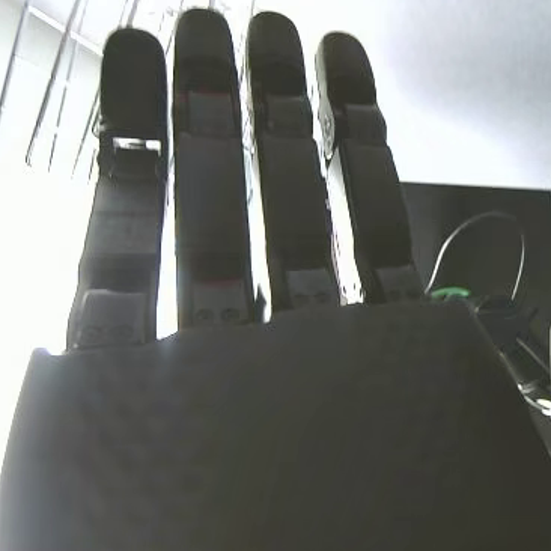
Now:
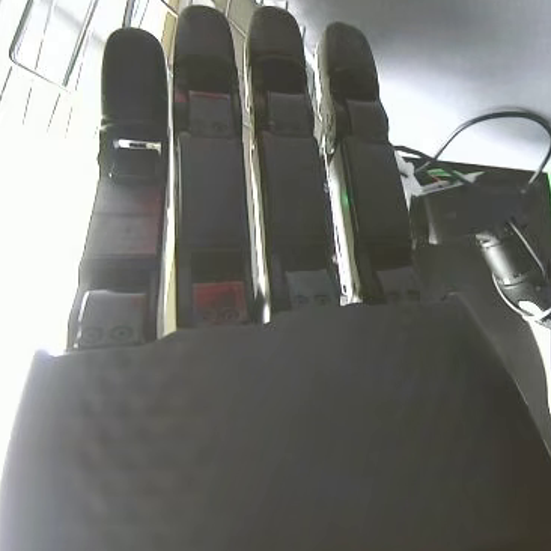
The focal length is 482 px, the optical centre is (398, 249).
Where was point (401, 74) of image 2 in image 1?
[427, 113]
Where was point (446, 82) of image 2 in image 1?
[471, 117]
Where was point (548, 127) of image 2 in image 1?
out of view
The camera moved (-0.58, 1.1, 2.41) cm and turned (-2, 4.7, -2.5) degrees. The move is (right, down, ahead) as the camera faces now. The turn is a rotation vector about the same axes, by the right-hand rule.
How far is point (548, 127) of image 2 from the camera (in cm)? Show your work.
Match in image 1: out of view, so can't triangulate
Depth: about 45.5 cm
